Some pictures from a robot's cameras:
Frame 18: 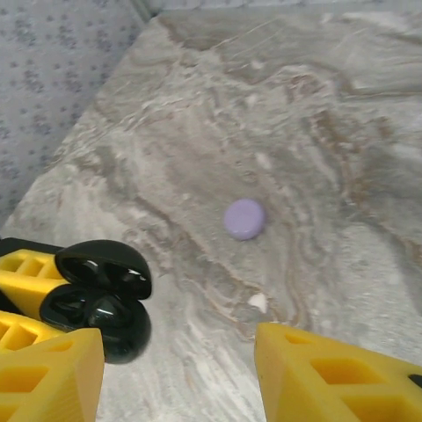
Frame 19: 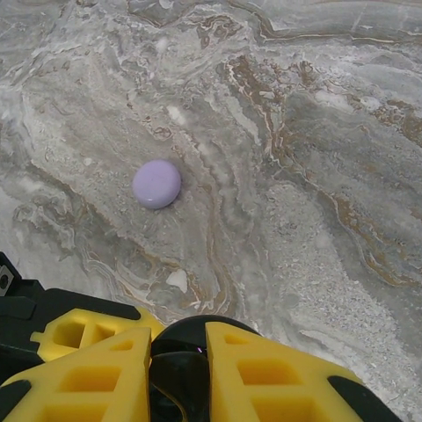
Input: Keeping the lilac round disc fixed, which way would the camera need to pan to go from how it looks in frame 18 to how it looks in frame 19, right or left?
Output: Right.
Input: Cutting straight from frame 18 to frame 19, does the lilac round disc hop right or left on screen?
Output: Left.
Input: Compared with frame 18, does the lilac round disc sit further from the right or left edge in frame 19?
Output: Right.
